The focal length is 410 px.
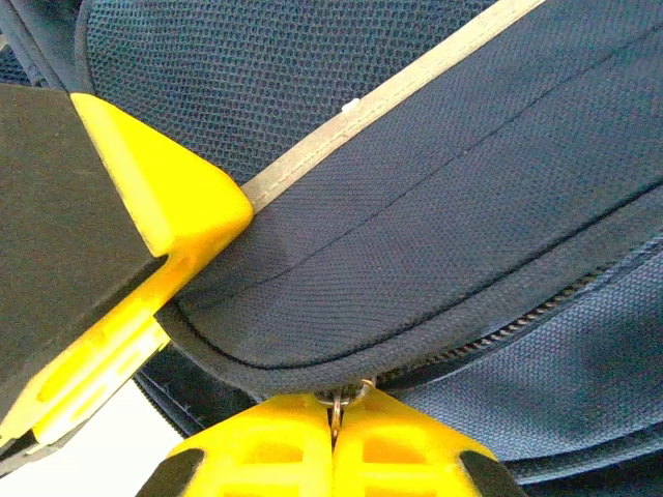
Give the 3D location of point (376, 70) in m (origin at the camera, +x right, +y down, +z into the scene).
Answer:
(0.010, -0.041, 0.092)

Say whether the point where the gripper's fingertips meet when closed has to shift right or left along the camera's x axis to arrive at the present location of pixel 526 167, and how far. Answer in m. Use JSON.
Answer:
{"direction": "right", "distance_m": 0.037}

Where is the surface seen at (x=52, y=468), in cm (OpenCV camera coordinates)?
(-13.1, 10.2, 19.0)

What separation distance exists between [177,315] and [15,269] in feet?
0.140

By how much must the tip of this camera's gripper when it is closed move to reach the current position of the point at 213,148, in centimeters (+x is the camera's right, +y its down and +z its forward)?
(-3.0, -6.2, 0.7)

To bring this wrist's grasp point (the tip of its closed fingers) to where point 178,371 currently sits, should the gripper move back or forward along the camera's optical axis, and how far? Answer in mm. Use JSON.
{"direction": "forward", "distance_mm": 39}

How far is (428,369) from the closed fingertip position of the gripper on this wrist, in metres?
0.027

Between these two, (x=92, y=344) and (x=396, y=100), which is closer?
(x=92, y=344)

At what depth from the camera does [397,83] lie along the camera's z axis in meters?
0.090

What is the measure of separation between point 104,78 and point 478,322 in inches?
4.42

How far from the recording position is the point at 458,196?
0.080 meters

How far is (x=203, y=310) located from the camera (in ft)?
0.301

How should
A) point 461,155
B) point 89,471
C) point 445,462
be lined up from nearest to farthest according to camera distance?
point 445,462 < point 461,155 < point 89,471

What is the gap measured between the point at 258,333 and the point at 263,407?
0.047 feet

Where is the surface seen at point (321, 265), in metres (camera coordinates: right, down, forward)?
(-0.002, 0.003, 0.086)

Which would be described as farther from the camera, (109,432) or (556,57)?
(109,432)

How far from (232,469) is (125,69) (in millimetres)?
102

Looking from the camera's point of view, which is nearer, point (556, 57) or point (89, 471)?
point (556, 57)

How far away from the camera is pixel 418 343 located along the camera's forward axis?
7.2 centimetres

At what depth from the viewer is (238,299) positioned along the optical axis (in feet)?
0.297

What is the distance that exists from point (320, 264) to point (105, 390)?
5.8 cm

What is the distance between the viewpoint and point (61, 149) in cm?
6.1

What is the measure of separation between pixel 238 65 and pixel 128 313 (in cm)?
6.4

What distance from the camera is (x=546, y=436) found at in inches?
4.17

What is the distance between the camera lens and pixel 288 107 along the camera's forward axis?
95 millimetres

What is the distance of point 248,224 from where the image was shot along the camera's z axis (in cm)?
9.2

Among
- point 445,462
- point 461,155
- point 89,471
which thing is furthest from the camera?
point 89,471
